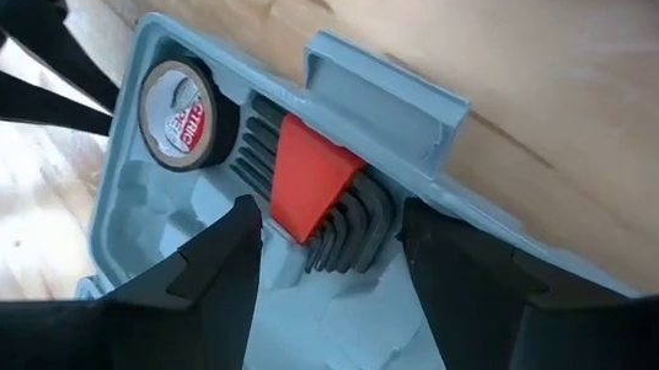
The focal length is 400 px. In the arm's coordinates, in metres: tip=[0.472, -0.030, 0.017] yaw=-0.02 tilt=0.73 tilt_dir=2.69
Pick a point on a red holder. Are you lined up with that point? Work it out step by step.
Red holder: pixel (322, 204)
Going straight down, the gripper lands at: (339, 218)
Offset right in the image ≈ -0.002 m
Offset up in the image ≈ 0.004 m
Image right, in the arm's axes = (cos(yaw), sin(yaw)) = (cos(-0.02), sin(-0.02)) = (1.000, -0.020)
Image up, in the arm's axes = (-sin(yaw), cos(yaw)) = (0.020, 1.000)
Move = offset right · image right + offset up · image up = -0.002 · (1.000, -0.020) + 0.004 · (0.020, 1.000) = (-0.002, 0.004) m
Target = tip + move = (0.472, -0.030) + (-0.002, 0.004) = (0.470, -0.026) m
Length of the move = √((-0.002)² + 0.004²) = 0.004 m
Lined up (within 0.02 m)? 0.004 < 0.02, so yes
